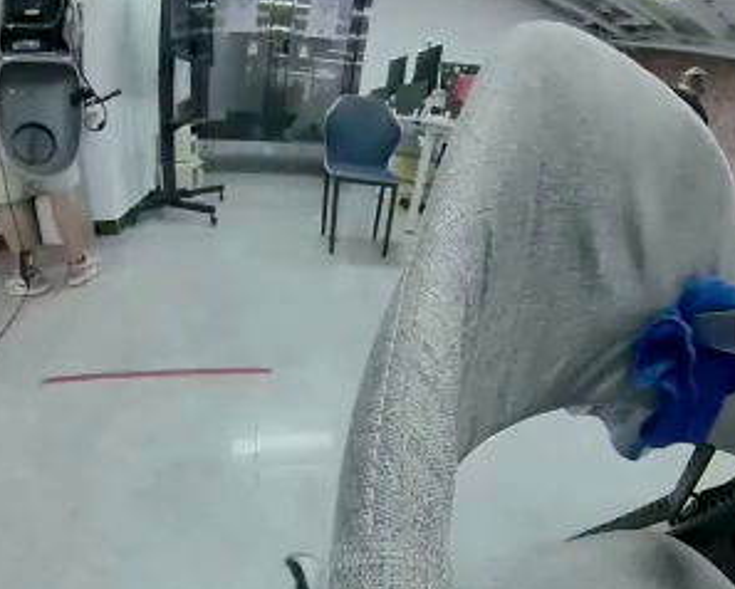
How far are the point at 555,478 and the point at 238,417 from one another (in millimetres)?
907

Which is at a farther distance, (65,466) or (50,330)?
(50,330)

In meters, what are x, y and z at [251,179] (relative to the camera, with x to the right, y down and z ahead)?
(-1.120, -1.166, 3.746)

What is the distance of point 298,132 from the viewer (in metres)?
4.519

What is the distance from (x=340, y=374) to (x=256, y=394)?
0.925ft

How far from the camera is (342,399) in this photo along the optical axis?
108.1 centimetres

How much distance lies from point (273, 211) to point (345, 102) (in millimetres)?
939

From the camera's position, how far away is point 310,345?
4.326 feet

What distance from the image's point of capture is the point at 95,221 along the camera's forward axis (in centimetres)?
204.6

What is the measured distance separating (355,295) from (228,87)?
3697 millimetres

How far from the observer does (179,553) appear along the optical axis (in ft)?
1.896

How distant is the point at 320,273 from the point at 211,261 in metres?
0.555

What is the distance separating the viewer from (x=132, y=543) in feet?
1.885

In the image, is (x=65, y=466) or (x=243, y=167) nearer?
(x=65, y=466)

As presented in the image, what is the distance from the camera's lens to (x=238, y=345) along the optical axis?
125.8 centimetres

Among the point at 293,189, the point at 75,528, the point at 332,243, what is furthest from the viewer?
the point at 293,189

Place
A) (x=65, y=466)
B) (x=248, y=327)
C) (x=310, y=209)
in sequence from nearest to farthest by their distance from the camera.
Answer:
(x=65, y=466)
(x=248, y=327)
(x=310, y=209)

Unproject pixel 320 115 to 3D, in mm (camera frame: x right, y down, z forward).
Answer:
(-534, -2129, 4492)

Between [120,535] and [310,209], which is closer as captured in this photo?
[120,535]

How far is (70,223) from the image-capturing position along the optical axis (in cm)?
148.8

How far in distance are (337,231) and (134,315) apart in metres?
1.442

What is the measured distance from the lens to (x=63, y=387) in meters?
0.950

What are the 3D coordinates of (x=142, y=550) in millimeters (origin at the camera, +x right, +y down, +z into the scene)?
(-475, 487, 565)
